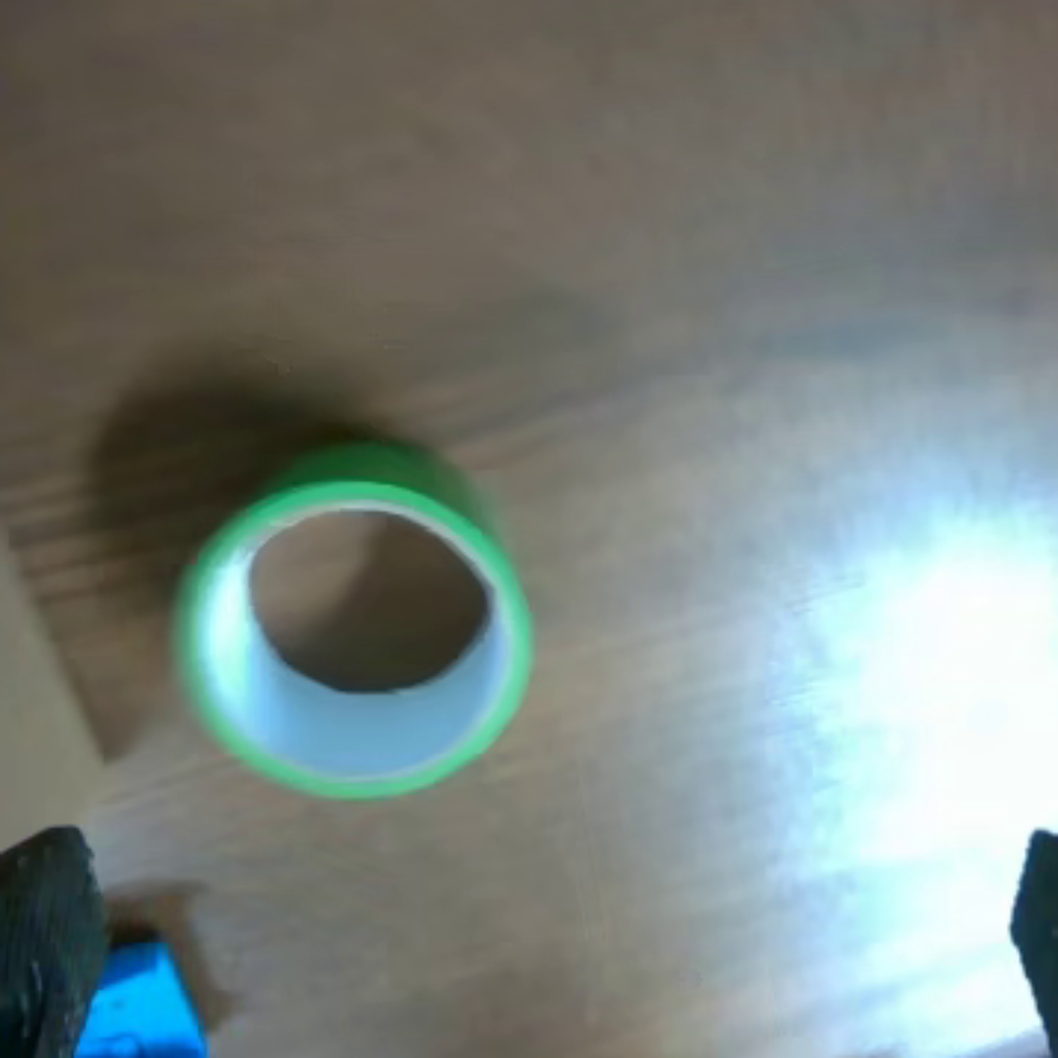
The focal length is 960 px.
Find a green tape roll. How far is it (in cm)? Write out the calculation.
Position in the image: (350, 746)
Edge pixels: (198, 705), (502, 553)
Span in pixels = sqrt((502 - 198)^2 + (705 - 553)^2) = 340 px
Actual span: about 9.1 cm
Distance = focal length * actual span / span in pixels = 960 * 9.1 / 340 = 25.7 cm
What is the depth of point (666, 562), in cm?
31.1
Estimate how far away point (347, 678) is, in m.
0.308
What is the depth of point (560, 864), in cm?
33.9
